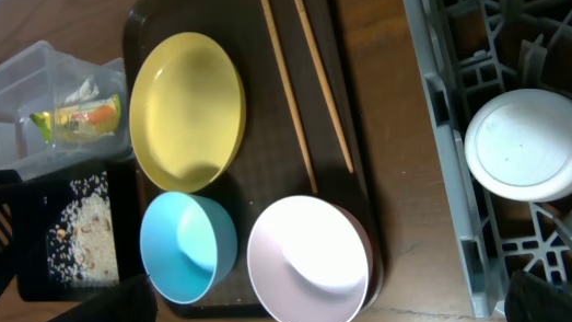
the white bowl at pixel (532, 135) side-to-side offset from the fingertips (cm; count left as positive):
-10.8
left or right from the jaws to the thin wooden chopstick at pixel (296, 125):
left
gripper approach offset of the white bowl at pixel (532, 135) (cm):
10.5
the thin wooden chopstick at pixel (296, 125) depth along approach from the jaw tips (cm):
26.9
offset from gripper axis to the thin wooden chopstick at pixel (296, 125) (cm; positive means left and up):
[2.9, -3.2]
